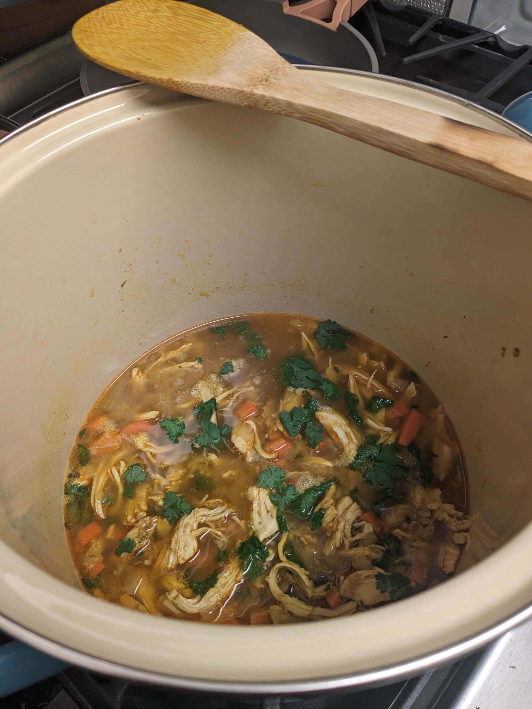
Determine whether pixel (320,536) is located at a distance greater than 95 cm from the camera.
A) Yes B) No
B)
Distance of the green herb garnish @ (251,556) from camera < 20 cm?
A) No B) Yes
A)
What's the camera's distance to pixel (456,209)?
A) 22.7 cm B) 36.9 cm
B)
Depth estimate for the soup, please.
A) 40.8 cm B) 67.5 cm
A)
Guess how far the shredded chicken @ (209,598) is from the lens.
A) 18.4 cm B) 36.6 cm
B)
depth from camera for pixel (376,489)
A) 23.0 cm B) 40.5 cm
B)
